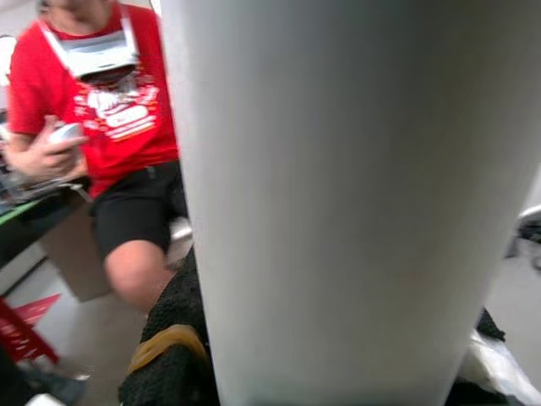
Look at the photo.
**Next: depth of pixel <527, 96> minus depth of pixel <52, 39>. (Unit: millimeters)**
-882

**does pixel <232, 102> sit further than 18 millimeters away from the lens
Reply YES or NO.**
YES

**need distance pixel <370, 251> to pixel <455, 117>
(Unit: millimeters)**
20

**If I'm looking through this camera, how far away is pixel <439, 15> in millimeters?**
39

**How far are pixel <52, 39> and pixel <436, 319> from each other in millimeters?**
1155

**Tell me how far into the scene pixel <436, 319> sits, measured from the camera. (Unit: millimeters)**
51

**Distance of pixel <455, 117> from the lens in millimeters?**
41

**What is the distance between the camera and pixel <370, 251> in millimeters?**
45

